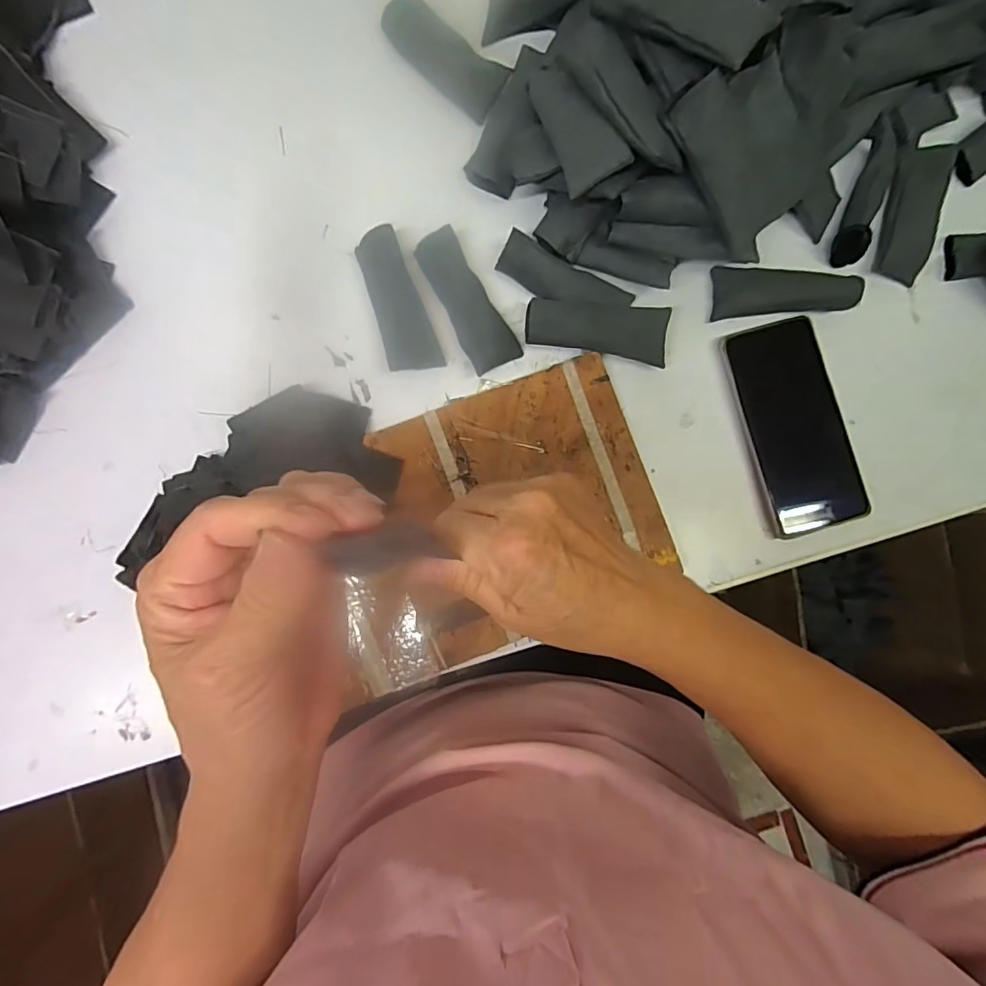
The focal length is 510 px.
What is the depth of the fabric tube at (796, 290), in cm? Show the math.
Edges: (712, 294), (863, 294)
Real size ≈ 11.5 cm
Size in the image = 863 - 712 = 151 px
Distance = focal length × real size / size in the image = 510 × 11.5 / 151 = 38.8 cm
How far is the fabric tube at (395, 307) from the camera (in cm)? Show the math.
Edges: (367, 231), (422, 370)
Real size ≈ 11.0 cm
Size in the image = √((422 - 367)² + (370 - 231)²) = 149 px
Distance = focal length × real size / size in the image = 510 × 11.0 / 149 = 37.7 cm
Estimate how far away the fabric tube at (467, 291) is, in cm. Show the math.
Edges: (426, 236), (502, 365)
Real size ≈ 11.0 cm
Size in the image = √((502 - 426)² + (365 - 236)²) = 150 px
Distance = focal length × real size / size in the image = 510 × 11.0 / 150 = 37.4 cm
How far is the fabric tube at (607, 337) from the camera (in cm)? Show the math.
Edges: (525, 321), (665, 338)
Real size ≈ 10.3 cm
Size in the image = √((665 - 525)² + (338 - 321)²) = 141 px
Distance = focal length × real size / size in the image = 510 × 10.3 / 141 = 37.3 cm
